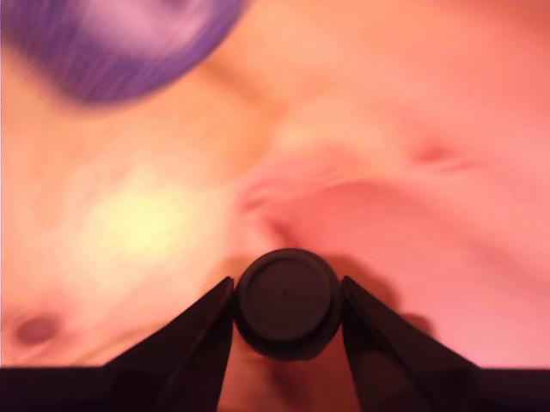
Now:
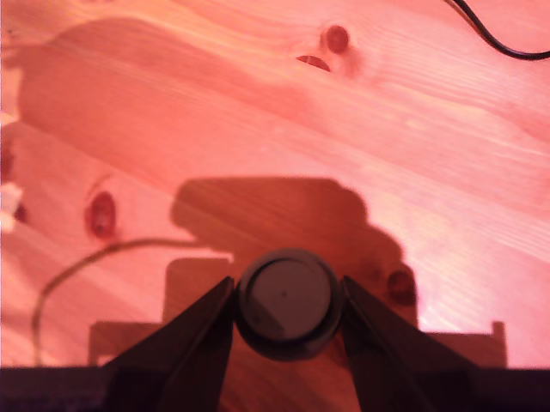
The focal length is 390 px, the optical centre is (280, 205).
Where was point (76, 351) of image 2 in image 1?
out of view
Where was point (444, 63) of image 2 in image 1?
out of view
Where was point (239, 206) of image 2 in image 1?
out of view
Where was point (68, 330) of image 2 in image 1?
out of view
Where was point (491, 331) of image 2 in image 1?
out of view
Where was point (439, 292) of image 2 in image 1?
out of view
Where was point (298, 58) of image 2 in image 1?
out of view
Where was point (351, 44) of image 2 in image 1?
out of view
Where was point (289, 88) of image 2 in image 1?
out of view
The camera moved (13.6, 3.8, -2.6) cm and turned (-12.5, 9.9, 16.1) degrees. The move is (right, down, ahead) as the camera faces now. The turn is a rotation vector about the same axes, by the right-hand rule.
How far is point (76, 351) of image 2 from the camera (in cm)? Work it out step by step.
Match in image 1: out of view, so can't triangulate
Depth by eye: about 19.0 cm
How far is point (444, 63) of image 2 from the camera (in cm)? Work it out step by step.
Match in image 1: out of view, so can't triangulate
Depth by eye: about 19.7 cm
